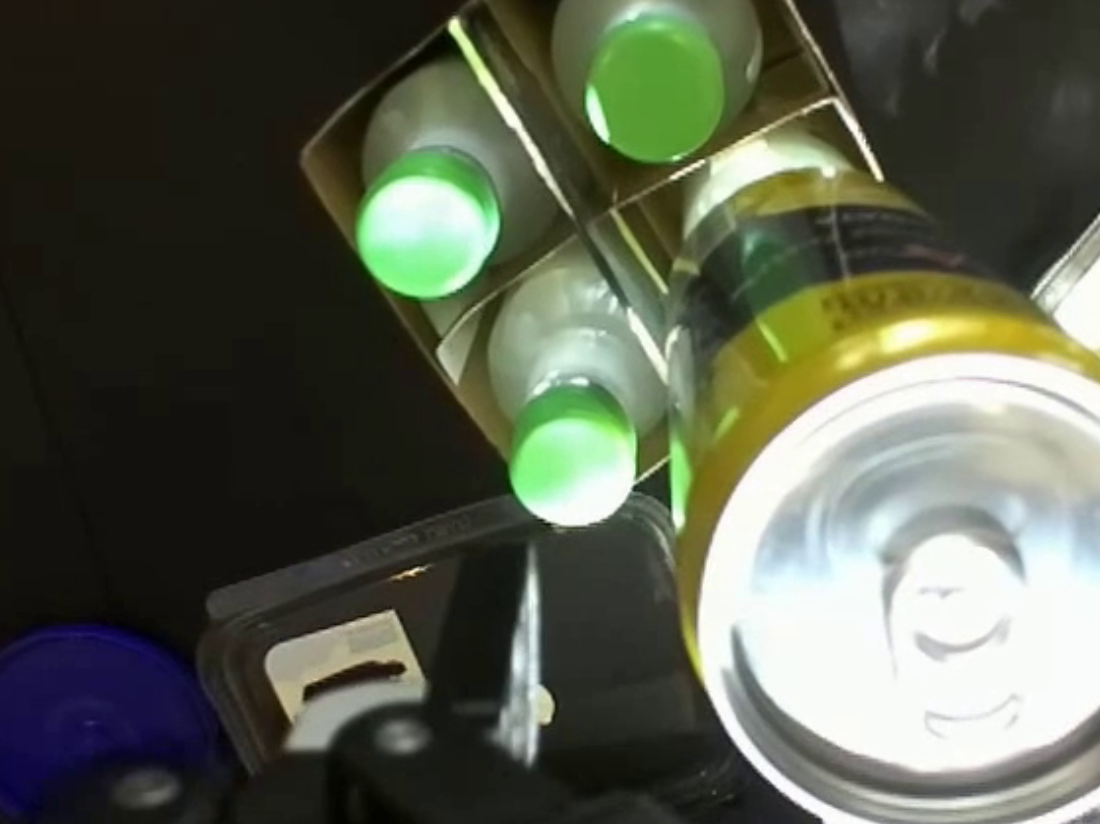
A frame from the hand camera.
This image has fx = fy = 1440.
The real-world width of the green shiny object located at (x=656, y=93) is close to 2.6 cm.
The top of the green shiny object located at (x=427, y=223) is 17.3 cm above the table.
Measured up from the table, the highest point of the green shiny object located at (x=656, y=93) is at 17.2 cm.
